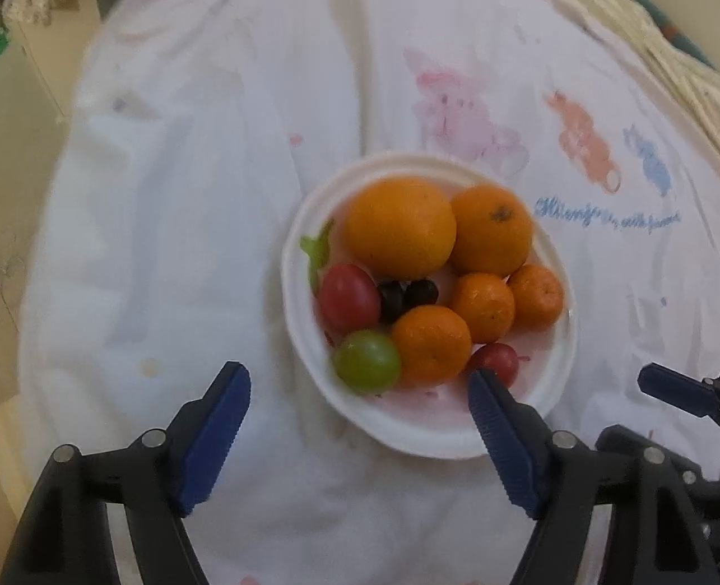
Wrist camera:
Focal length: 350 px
How far does the surface at column 562, row 178 lie from the point of view of this shot?
A: 0.27 m
B: 0.52 m
=> A: 0.27 m
i need the depth for the surface at column 393, row 175
A: 0.22 m
B: 0.33 m
=> A: 0.22 m
Find the depth of the surface at column 357, row 222.
A: 0.11 m
B: 0.18 m
=> B: 0.18 m
